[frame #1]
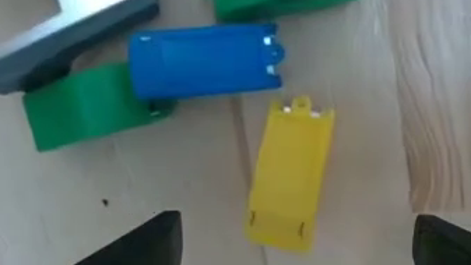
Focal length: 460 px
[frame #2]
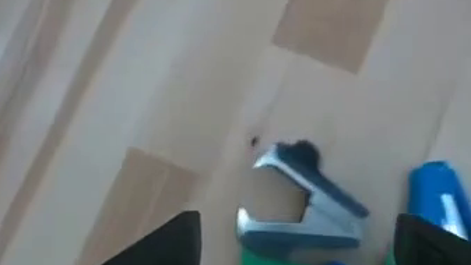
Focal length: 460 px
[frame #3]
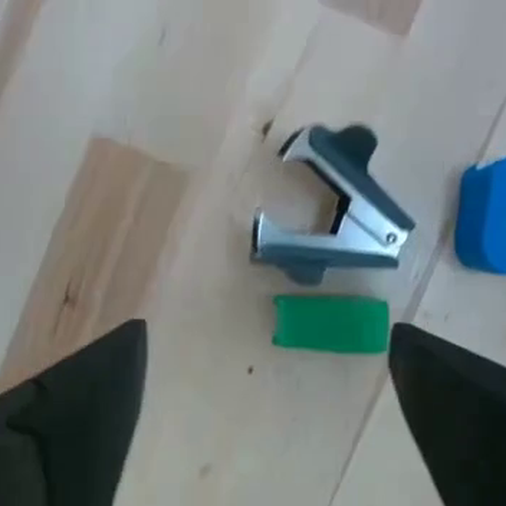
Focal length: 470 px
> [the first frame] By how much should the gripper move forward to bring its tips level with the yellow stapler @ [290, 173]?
0.010 meters.
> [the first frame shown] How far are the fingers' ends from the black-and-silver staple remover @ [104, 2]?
0.080 meters.
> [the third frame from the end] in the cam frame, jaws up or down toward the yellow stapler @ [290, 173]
Up.
